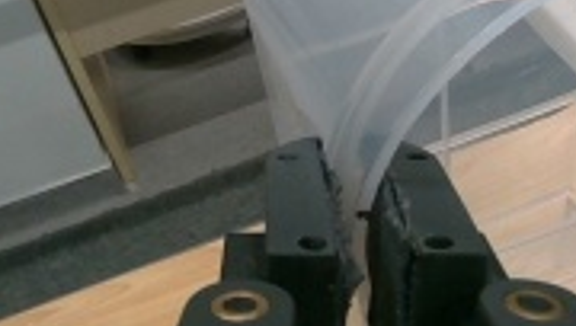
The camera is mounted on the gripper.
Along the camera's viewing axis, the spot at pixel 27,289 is 1.37 metres out.
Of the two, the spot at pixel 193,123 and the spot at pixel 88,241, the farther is the spot at pixel 193,123.
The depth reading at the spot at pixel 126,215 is 1.48 metres.
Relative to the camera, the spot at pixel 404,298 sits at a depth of 0.08 metres.
